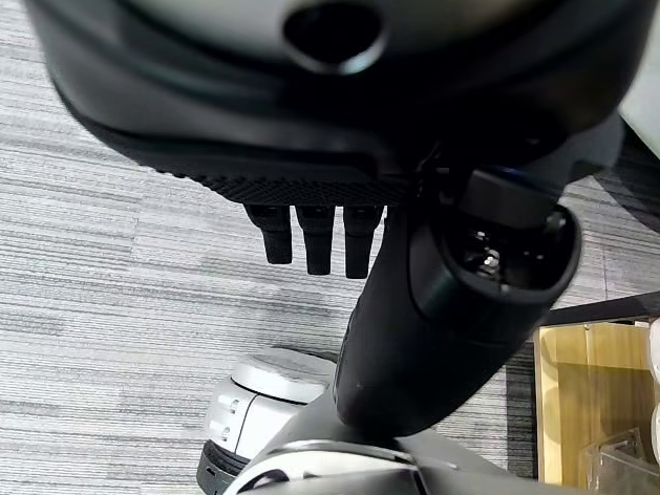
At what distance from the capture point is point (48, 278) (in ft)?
1.561

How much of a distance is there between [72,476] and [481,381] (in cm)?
60.0

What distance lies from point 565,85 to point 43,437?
2.101ft

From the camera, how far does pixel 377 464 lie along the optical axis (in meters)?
0.074

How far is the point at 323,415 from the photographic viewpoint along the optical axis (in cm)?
9.8

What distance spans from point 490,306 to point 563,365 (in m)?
0.539

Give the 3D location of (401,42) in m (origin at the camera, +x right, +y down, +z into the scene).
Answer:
(0.010, -0.027, 0.043)

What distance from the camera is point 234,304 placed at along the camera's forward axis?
0.502 metres

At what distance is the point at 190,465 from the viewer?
0.455m

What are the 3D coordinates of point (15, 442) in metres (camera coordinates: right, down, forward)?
(-0.422, 0.261, 0.432)

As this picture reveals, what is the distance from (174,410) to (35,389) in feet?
0.604

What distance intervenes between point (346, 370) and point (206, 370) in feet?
1.530

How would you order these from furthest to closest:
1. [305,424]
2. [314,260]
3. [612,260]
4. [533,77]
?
[612,260], [314,260], [305,424], [533,77]

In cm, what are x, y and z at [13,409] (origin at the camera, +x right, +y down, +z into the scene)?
(-42.7, 21.9, 43.9)

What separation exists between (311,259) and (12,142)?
0.587 metres

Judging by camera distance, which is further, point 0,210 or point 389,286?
point 0,210

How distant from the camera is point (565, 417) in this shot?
0.437 m

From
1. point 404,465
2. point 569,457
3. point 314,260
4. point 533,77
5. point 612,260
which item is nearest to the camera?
point 533,77

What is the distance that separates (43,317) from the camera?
0.465 meters

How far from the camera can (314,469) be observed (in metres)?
0.075

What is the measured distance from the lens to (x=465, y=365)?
61 mm

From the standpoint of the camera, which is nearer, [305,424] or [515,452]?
[305,424]
